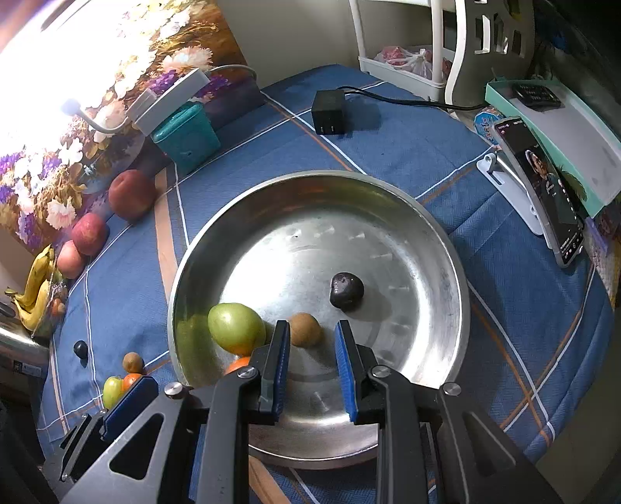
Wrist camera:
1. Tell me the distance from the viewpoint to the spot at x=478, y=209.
Approximately 7.4 in
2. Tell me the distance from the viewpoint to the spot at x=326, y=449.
Approximately 4.8 in
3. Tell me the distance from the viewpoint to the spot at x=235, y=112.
Approximately 13.0 in
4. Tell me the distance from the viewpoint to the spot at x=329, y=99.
Approximately 9.6 in
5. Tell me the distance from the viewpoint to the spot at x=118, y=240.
Approximately 11.4 in
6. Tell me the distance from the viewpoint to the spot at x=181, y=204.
Approximately 10.8 in
